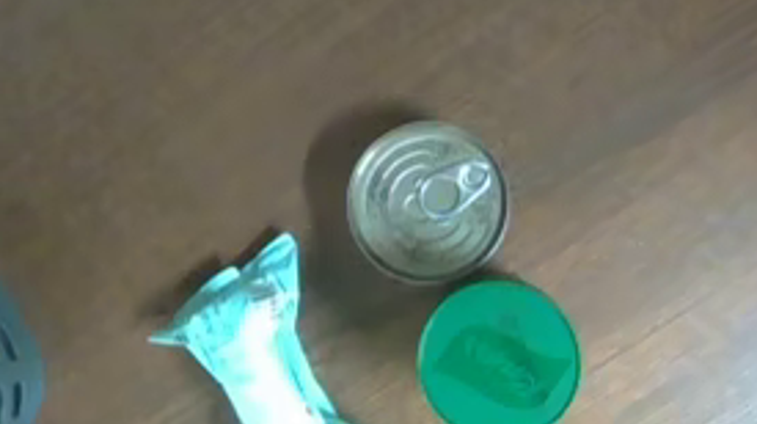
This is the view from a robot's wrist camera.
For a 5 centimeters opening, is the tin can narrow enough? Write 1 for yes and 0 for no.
0
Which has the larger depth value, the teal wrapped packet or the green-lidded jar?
the teal wrapped packet
